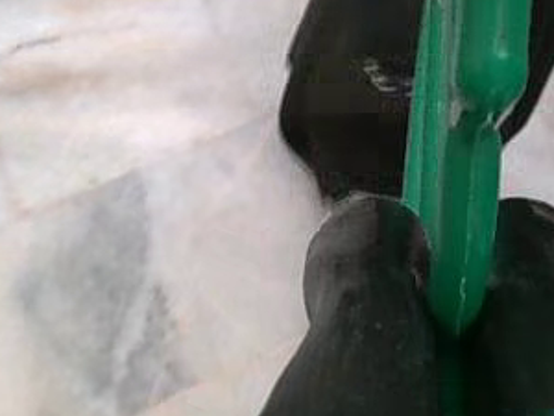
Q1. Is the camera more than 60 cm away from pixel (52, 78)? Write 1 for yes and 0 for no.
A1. 1

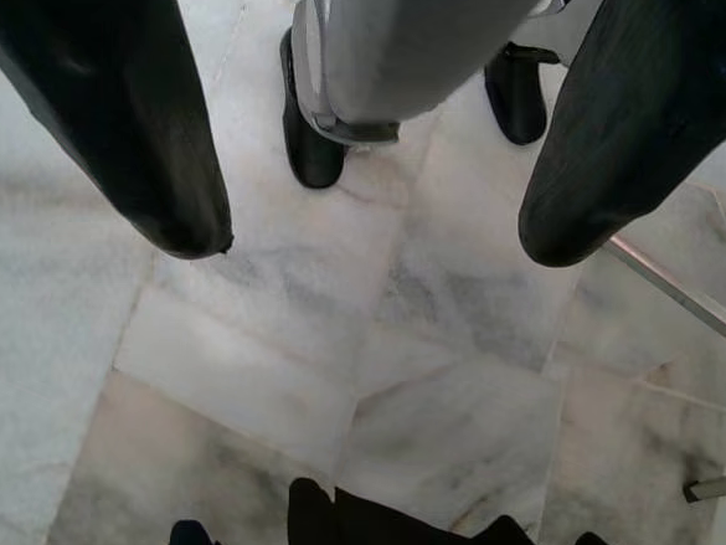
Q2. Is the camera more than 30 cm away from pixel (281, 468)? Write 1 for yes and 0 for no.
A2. 1

